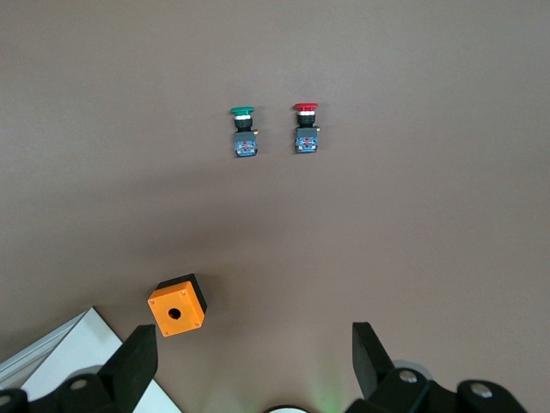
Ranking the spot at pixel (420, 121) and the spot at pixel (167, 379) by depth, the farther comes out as the spot at pixel (167, 379).
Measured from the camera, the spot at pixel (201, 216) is 0.601m away.
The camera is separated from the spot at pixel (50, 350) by 0.530m.
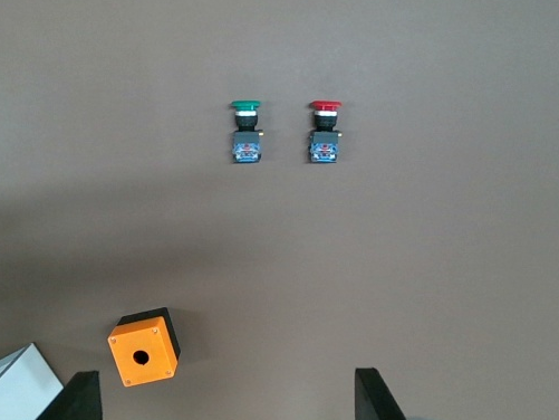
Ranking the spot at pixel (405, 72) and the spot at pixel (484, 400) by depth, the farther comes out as the spot at pixel (484, 400).
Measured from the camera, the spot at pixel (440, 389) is 0.681m away.
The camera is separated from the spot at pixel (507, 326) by 0.663m.
